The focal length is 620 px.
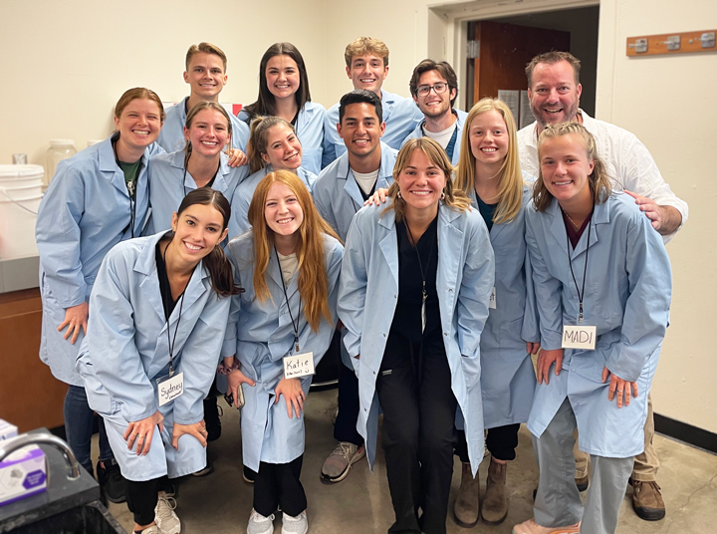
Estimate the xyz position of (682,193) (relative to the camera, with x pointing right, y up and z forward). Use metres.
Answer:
(1.49, 0.34, 2.86)

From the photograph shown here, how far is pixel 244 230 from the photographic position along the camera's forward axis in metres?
2.72

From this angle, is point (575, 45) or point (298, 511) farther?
point (575, 45)

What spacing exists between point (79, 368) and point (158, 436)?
0.39m

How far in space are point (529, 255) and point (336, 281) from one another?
2.47ft

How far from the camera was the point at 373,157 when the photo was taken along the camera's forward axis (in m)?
2.66

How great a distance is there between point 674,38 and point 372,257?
1.73 meters

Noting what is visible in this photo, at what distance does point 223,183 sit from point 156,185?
0.28 m

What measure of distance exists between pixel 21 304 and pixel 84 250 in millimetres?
599

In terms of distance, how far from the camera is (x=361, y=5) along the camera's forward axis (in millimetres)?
4262

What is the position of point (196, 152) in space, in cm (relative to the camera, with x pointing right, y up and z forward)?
(-69, 48, 263)

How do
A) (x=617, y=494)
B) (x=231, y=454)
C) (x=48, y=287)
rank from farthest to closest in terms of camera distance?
(x=231, y=454) → (x=48, y=287) → (x=617, y=494)

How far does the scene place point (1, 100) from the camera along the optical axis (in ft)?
10.2

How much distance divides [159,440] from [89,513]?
3.07ft

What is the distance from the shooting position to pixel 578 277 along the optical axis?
2.14m

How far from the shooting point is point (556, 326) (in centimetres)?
223

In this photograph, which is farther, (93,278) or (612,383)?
(93,278)

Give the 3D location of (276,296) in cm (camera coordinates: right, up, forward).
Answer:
(-32, -11, 242)

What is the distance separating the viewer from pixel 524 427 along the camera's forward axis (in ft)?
10.9

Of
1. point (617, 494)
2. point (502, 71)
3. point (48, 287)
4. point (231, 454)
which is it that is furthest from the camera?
point (502, 71)

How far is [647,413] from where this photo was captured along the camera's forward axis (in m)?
2.46

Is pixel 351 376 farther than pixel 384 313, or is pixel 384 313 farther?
pixel 351 376

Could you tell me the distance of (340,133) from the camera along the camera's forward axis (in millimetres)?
2652
